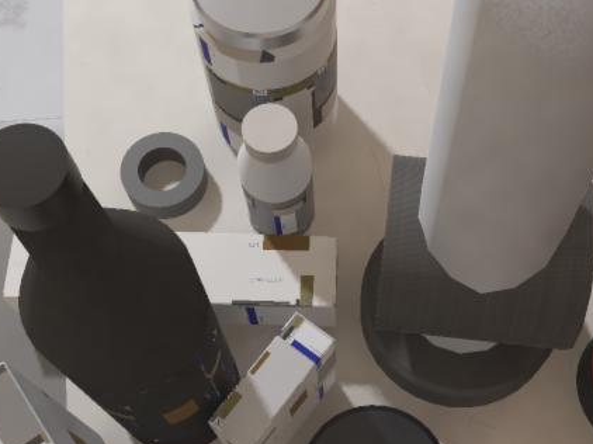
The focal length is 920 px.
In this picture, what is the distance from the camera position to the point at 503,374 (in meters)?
0.525

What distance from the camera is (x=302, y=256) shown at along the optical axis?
556 millimetres

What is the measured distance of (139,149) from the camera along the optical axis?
614 mm

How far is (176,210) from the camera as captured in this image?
604 millimetres

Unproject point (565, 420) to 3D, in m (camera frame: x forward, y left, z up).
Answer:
(0.546, -0.163, -0.121)

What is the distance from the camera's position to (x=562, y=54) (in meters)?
0.278

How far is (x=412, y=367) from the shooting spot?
529 millimetres

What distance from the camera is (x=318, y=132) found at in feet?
1.990

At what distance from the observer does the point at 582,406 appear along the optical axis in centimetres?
54.7

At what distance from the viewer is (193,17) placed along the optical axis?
1.720ft
